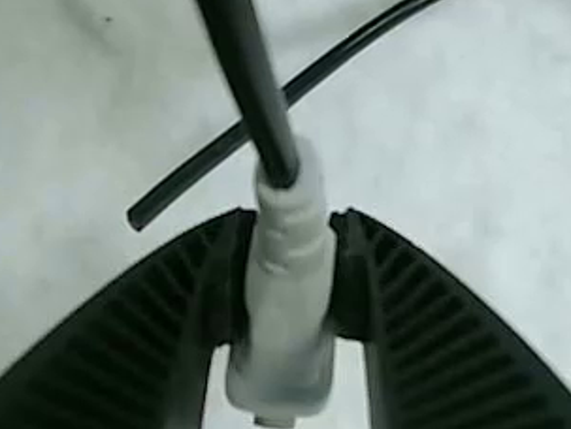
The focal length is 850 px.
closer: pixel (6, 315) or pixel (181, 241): pixel (181, 241)
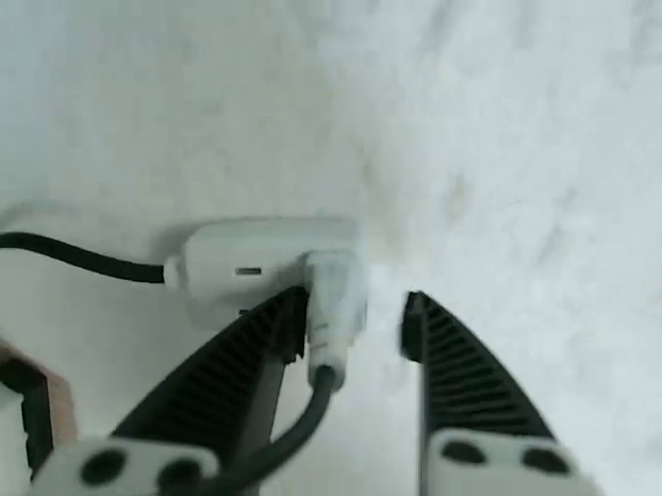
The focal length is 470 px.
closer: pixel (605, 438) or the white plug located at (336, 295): white plug located at (336, 295)
